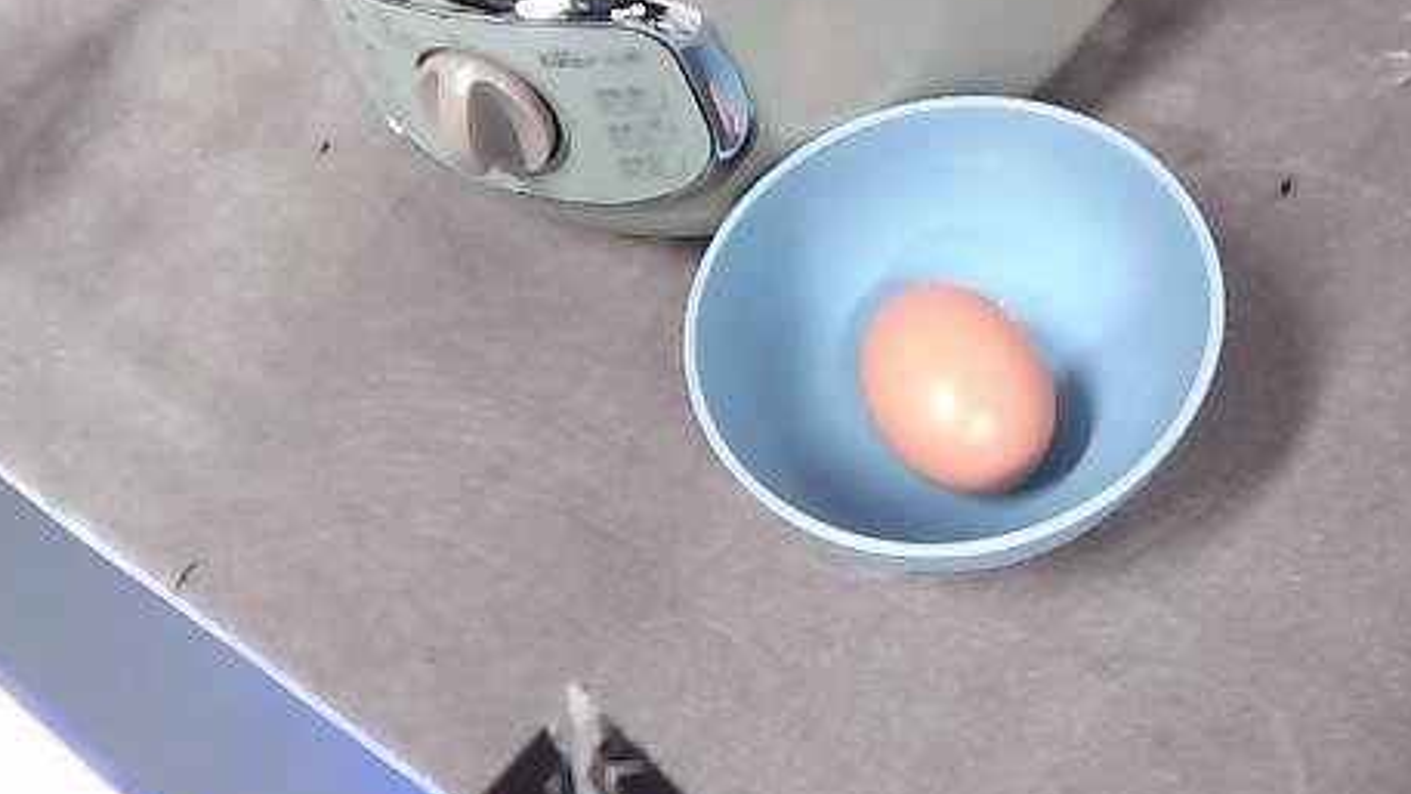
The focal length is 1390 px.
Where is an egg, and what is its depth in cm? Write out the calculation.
Position in the image: (952, 378)
Edges: (878, 310), (1035, 467)
Apparent span = √((1035 − 878)² + (467 − 310)²) = 222 px
Physical span ≈ 5.5 cm
Distance = focal length × physical span ÷ apparent span = 1390 × 5.5 ÷ 222 = 34.4 cm
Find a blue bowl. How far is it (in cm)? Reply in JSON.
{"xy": [1008, 199], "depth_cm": 35.1}
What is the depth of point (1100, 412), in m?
0.340
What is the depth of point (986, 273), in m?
0.364
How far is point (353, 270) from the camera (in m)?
0.456
